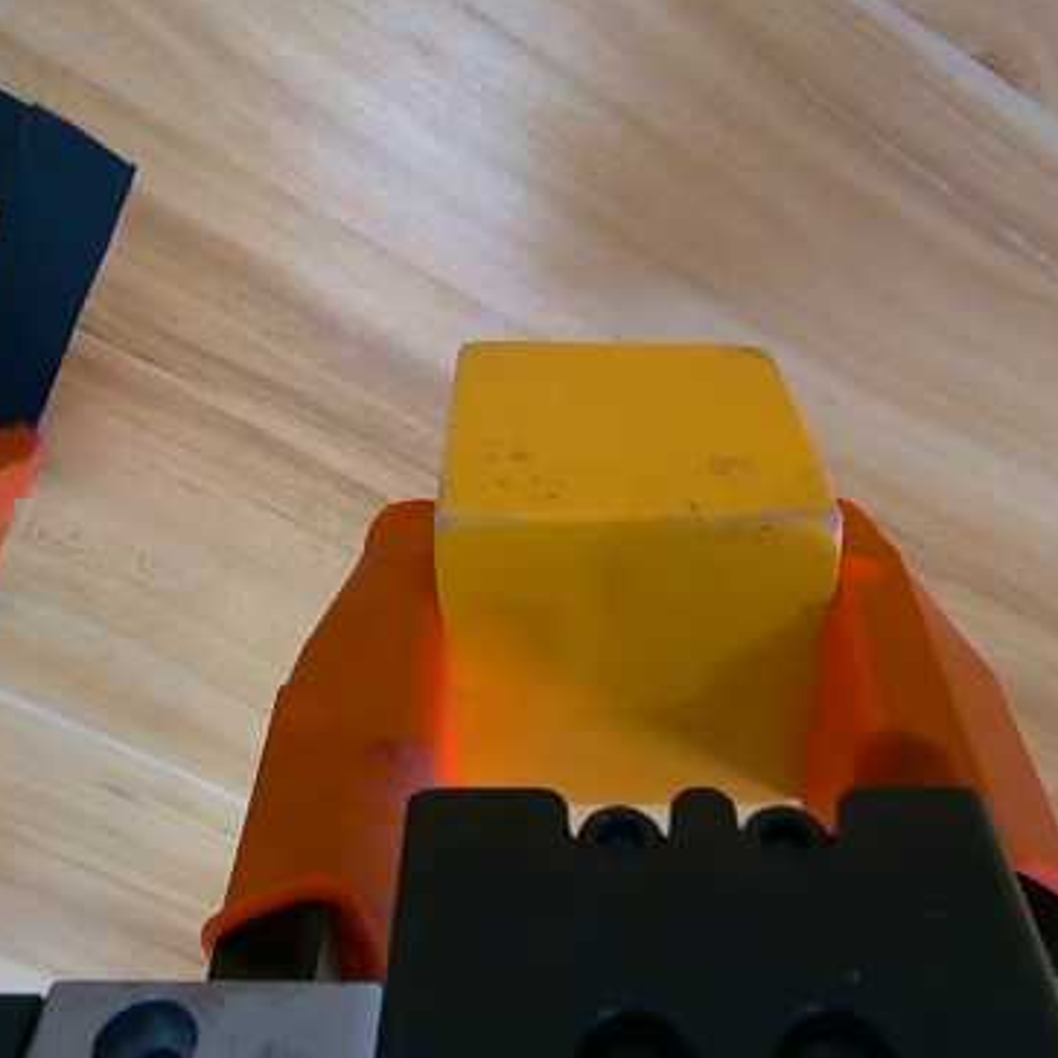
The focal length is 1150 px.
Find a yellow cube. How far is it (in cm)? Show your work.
Location: (636, 502)
Edges: (438, 572), (837, 572)
Span in pixels = 837 - 438 = 399 px
Actual span: about 4.1 cm
Distance from the camera = focal length * actual span / span in pixels = 1150 * 4.1 / 399 = 11.8 cm
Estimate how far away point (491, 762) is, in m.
0.13
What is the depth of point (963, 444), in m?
0.21
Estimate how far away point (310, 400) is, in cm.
21.9
